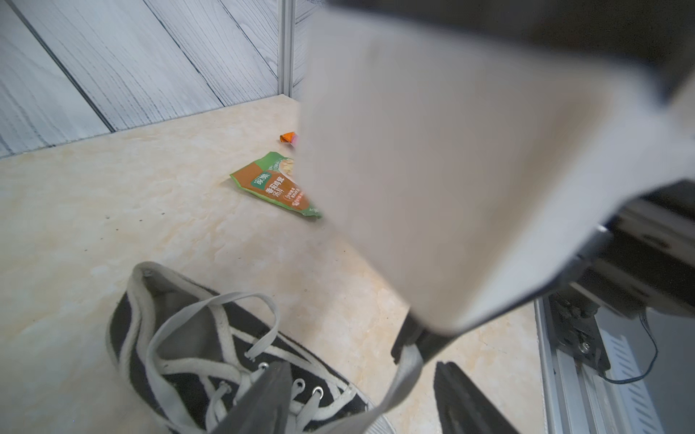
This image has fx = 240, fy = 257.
Query: Measuring in pixels up from the bottom edge of the photo, is the shoe at (194, 382) at a lesser height than the green packet at (264, 178)?
Result: yes
Query: From the wrist camera's view, on which side of the gripper, right or left, could another object sit while sharing the green packet at (264, 178)'s side?
Result: left
Query: Scanning the photo bottom row first and moving up, which gets encountered later, the shoe at (194, 382) or the green packet at (264, 178)?
Result: the green packet
Query: Suppose both were swapped for identical balls at the same spots. Which ball would appear tinier, the green packet at (264, 178) or the shoe at (194, 382)?
Result: the green packet
Query: With pixel x increasing to the right, is the shoe at (194, 382)'s x-coordinate minus the image centre's x positive or negative?
Result: negative
Query: If the camera's view of one object were obstructed by the other after lining them up, which would be doing the obstructing, the shoe at (194, 382) or the green packet at (264, 178)?
Result: the shoe
